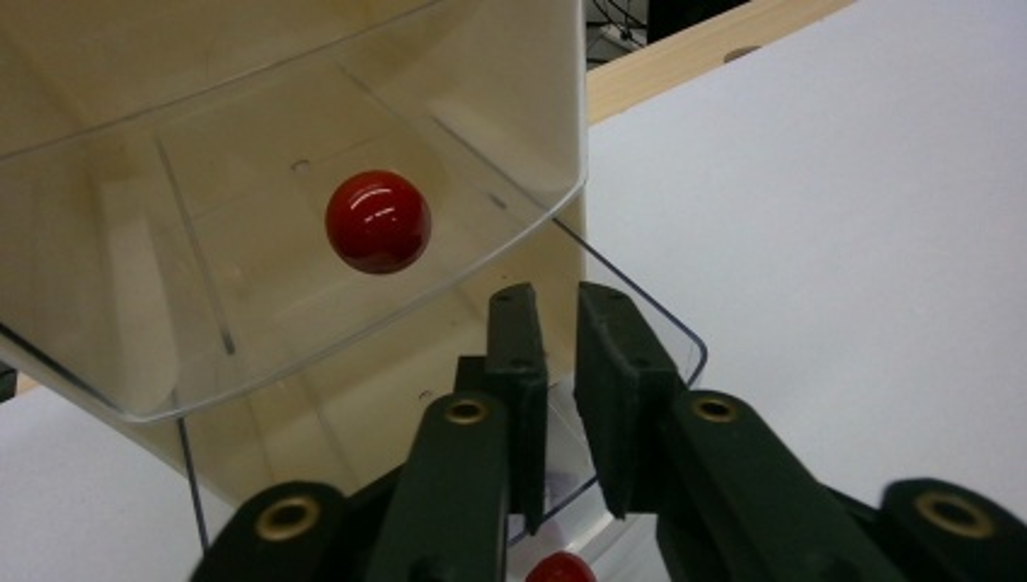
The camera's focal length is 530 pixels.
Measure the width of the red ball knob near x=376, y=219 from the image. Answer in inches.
Close to 0.7 inches.
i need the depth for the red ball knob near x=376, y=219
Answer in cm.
Roughly 8.6 centimeters.
